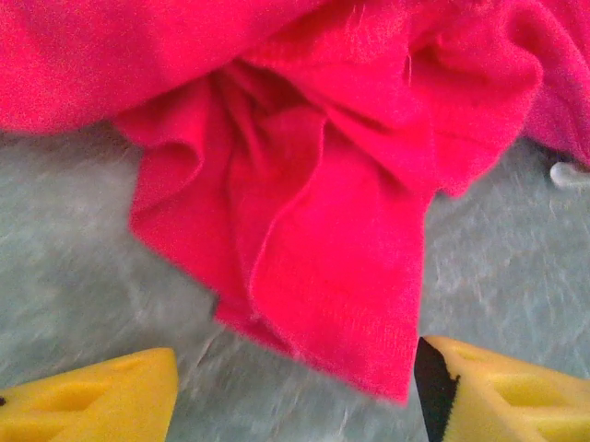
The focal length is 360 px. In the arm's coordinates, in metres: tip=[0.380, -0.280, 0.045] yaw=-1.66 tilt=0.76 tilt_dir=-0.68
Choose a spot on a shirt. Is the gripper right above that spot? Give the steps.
Shirt: at (323, 267)
Spot straight below the gripper: (262, 342)
Error right in the picture: about 0.017 m
Error up in the picture: about 0.024 m
Picture right, in the arm's axes = (cos(yaw), sin(yaw)) = (cos(-1.66), sin(-1.66)) = (-0.089, -0.996)
Picture up, in the arm's axes = (-sin(yaw), cos(yaw)) = (0.996, -0.089)
Move = error right * picture right + error up * picture up = 0.017 * (-0.089, -0.996) + 0.024 * (0.996, -0.089) = (0.022, -0.019) m
Target = tip + move = (0.380, -0.280) + (0.022, -0.019) = (0.402, -0.299) m
Length of the move = sqrt(0.022^2 + (-0.019)^2) = 0.029 m
Lined up (within 0.02 m)? 0.029 >= 0.02, so no
